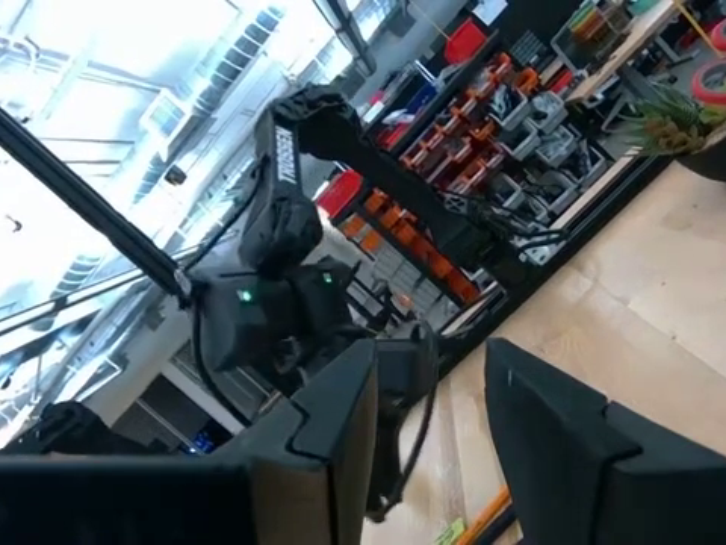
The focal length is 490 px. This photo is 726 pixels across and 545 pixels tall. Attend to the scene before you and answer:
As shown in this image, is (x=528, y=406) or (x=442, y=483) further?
(x=442, y=483)

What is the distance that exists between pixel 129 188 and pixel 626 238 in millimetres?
4383

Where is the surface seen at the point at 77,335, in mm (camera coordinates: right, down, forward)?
(-2553, 563, 4427)

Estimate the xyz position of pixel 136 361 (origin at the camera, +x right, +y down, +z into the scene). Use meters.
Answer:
(-2.040, 0.800, 4.453)

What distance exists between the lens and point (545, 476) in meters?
0.071

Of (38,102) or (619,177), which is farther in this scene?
(38,102)

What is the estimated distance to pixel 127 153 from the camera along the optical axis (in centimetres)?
418.9

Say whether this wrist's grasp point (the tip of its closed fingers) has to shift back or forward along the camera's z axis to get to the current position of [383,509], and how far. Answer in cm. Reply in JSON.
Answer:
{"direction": "forward", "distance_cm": 28.0}

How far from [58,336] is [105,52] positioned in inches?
98.55

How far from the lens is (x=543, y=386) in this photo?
0.076 meters

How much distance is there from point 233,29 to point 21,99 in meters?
1.687

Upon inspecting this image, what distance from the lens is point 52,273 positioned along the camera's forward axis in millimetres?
4181

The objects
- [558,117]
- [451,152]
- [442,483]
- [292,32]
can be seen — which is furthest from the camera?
[292,32]

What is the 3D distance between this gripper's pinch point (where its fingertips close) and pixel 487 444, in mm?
434

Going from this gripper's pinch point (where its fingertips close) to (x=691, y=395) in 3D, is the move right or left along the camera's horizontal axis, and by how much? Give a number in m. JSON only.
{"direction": "right", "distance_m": 0.213}

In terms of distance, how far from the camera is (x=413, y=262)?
2.824 m

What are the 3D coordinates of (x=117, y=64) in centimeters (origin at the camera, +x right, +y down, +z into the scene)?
(-173.6, -147.0, 348.9)

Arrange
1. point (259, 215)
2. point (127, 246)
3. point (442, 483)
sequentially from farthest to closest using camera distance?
point (127, 246), point (442, 483), point (259, 215)

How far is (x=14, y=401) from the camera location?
4.237 meters

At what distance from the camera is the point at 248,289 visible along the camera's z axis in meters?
0.359

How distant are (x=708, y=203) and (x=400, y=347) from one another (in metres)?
0.366

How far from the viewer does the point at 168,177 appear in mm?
4590

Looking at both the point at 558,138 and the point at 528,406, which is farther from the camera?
the point at 558,138

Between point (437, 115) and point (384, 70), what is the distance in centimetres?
265.9

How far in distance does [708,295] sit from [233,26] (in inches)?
171.42

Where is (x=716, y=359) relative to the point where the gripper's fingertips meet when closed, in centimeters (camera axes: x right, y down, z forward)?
(23.3, 4.2, 22.2)

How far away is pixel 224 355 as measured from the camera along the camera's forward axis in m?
0.347
